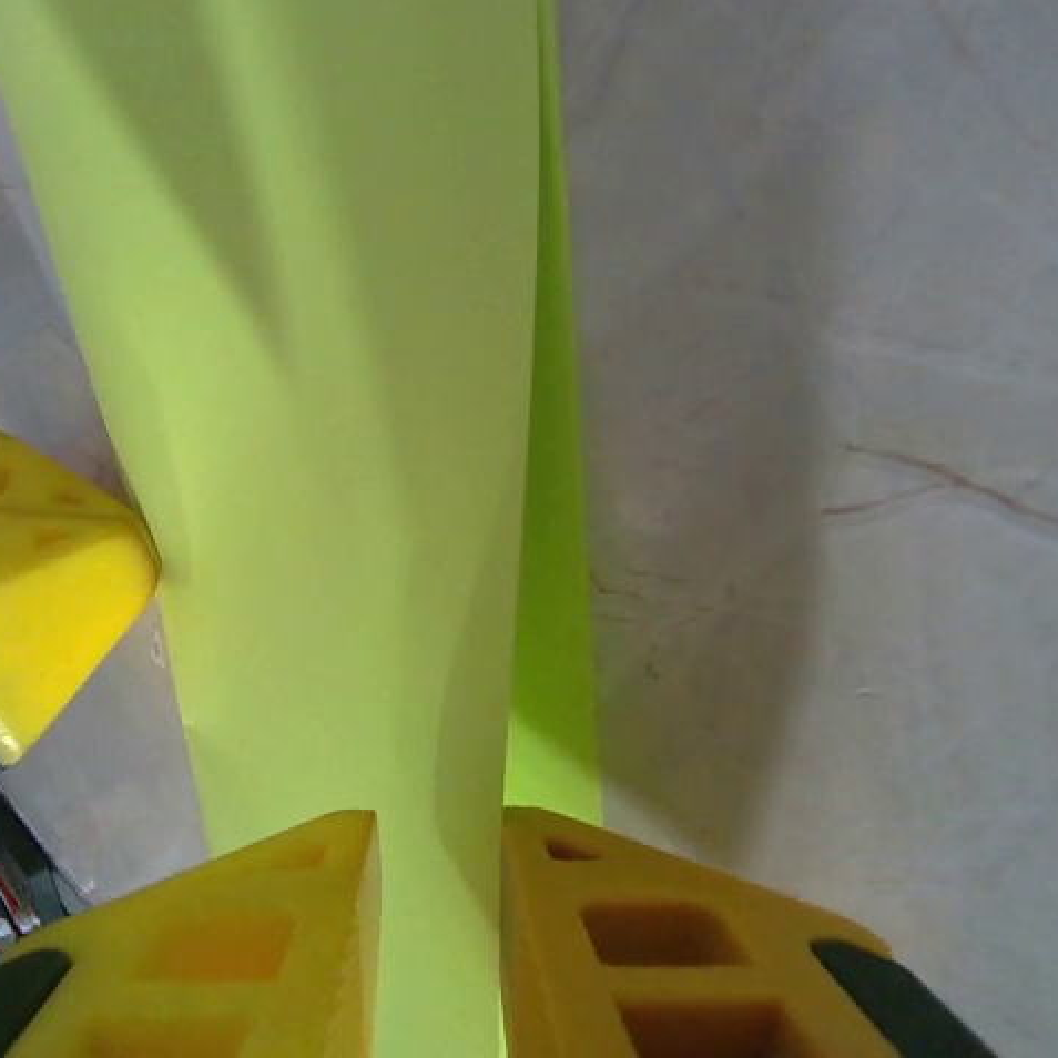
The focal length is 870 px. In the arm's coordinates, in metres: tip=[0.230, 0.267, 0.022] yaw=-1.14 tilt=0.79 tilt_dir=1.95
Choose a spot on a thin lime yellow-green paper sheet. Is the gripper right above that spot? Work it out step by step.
Thin lime yellow-green paper sheet: at (285, 182)
Spot straight below the gripper: (508, 800)
Offset right in the picture: about -0.028 m
Offset up in the picture: about 0.066 m
Picture right, in the arm's axes = (cos(yaw), sin(yaw)) = (cos(-1.14), sin(-1.14)) = (0.418, -0.909)
Picture up, in the arm's axes = (-sin(yaw), cos(yaw)) = (0.909, 0.418)
Move = offset right * picture right + offset up * picture up = -0.028 * (0.418, -0.909) + 0.066 * (0.909, 0.418) = (0.048, 0.053) m
Goal = tip + move = (0.230, 0.267) + (0.048, 0.053) = (0.278, 0.320) m
Distance to move = sqrt(0.048^2 + 0.053^2) = 0.072 m
Lined up (within 0.02 m)? 0.072 >= 0.02, so no
